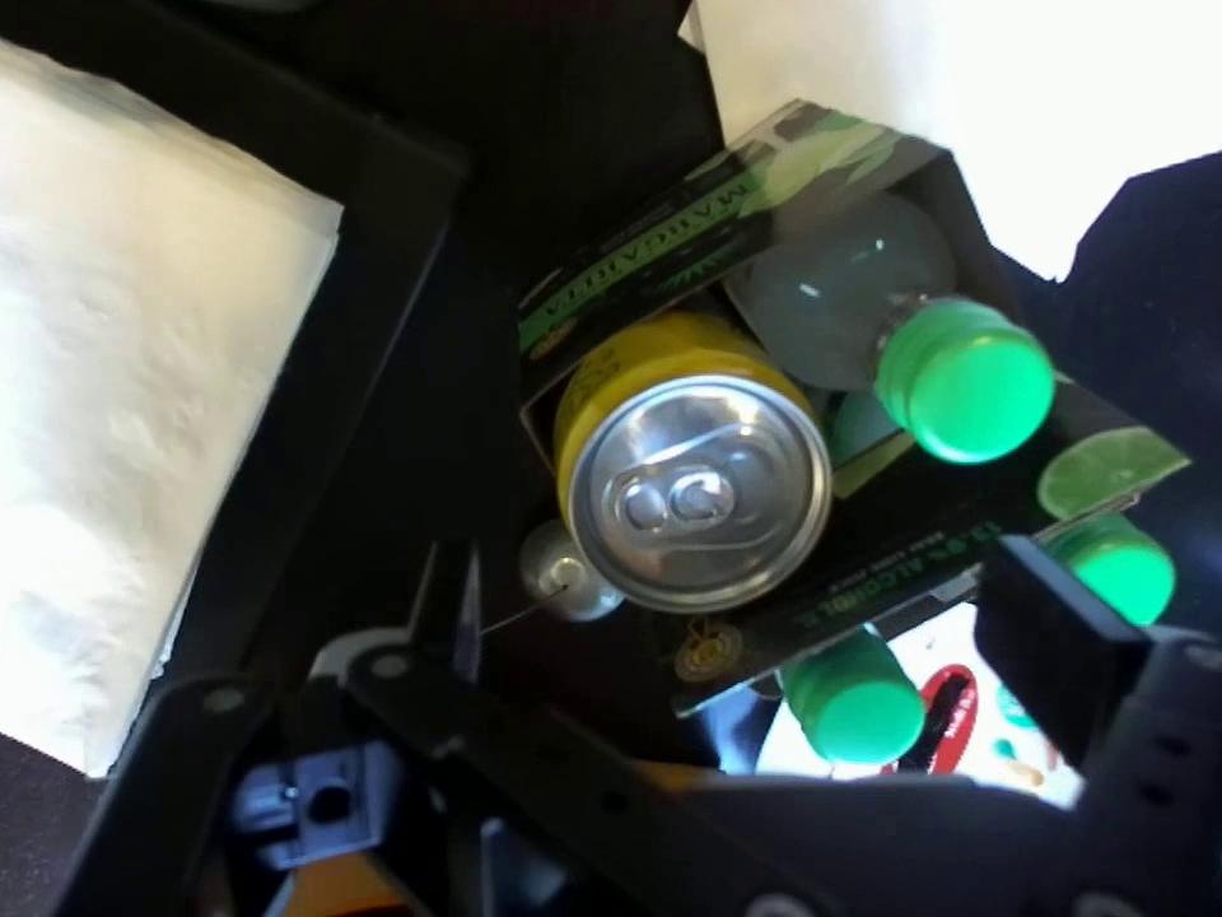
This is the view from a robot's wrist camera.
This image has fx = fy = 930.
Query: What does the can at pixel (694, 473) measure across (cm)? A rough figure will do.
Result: ~6 centimeters
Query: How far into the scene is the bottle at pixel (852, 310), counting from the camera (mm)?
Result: ~224 millimeters
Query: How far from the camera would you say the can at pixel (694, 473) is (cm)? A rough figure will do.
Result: ~19 centimeters
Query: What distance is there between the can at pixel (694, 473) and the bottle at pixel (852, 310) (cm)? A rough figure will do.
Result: ~7 centimeters
